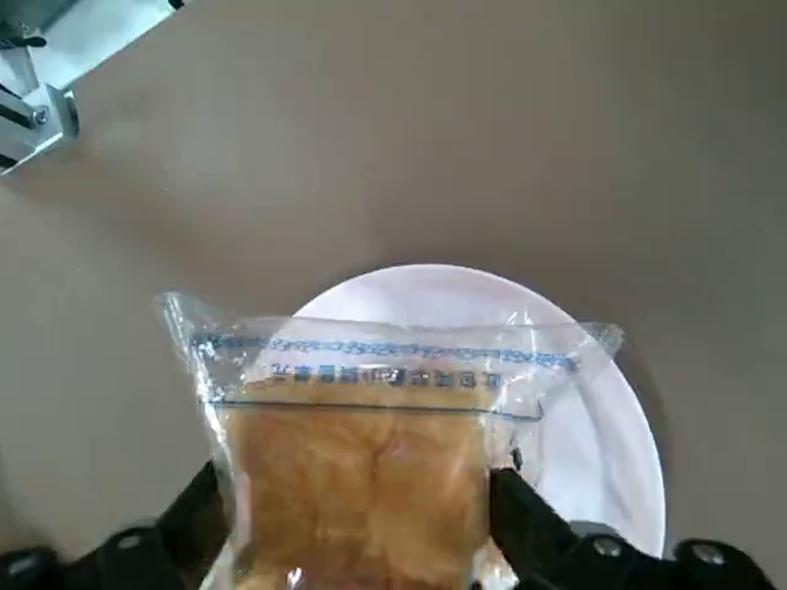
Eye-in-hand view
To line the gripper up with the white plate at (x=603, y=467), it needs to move 9.0 centimetres to the right.
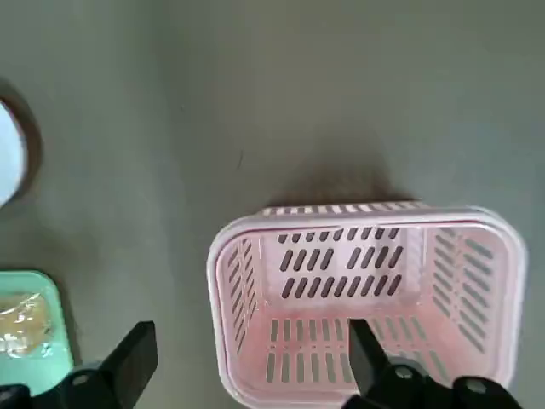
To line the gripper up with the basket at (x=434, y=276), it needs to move 20.9 centimetres to the right.
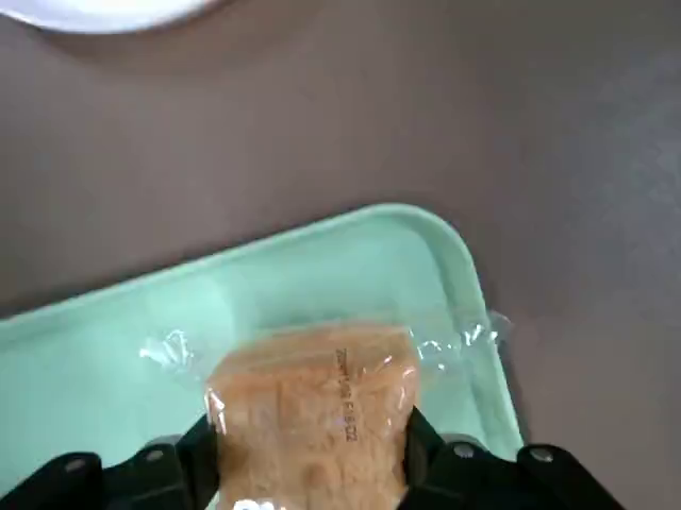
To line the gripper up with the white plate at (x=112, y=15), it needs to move 8.4 centimetres to the left.
